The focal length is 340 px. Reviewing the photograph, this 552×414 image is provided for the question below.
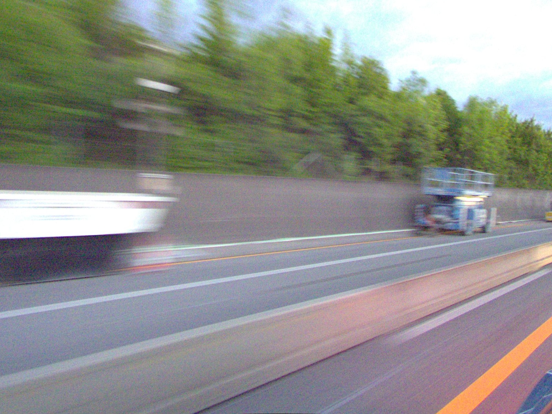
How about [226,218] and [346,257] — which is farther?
[226,218]

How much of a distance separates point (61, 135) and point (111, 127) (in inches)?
65.9

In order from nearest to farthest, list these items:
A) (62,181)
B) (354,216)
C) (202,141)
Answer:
(62,181) < (202,141) < (354,216)

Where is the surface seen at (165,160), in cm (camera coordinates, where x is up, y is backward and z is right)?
(155, -1187, -380)

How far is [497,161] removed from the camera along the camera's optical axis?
36.9m

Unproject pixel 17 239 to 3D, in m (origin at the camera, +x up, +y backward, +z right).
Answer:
(-0.54, -5.99, -4.44)

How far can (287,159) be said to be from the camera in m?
16.1

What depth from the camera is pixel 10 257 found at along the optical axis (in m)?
5.90

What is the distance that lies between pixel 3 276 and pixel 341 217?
37.6ft

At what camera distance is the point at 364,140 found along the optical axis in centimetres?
2207

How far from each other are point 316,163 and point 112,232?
1413 cm

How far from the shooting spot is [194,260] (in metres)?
8.67

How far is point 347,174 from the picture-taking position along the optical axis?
16.3 meters

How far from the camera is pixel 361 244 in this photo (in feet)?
39.8

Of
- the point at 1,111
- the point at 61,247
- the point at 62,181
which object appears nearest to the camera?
the point at 61,247

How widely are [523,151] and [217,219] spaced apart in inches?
1712

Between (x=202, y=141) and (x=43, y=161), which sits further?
(x=202, y=141)

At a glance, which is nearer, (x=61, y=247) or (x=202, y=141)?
(x=61, y=247)

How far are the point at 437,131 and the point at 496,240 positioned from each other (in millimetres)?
14558

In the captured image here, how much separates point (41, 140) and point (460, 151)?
30.3 meters

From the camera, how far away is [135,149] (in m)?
12.4

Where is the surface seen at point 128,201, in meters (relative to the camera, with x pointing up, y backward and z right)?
(0.10, -6.87, -2.93)

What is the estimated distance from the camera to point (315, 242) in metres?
11.9
